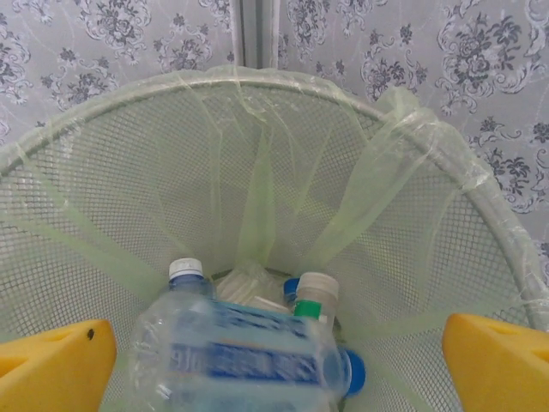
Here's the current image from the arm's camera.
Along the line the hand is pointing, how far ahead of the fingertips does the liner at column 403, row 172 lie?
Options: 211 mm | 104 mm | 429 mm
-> 104 mm
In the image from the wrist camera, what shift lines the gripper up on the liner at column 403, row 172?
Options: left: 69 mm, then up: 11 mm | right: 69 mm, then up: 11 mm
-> right: 69 mm, then up: 11 mm
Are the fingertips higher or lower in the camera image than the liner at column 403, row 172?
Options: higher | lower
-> lower
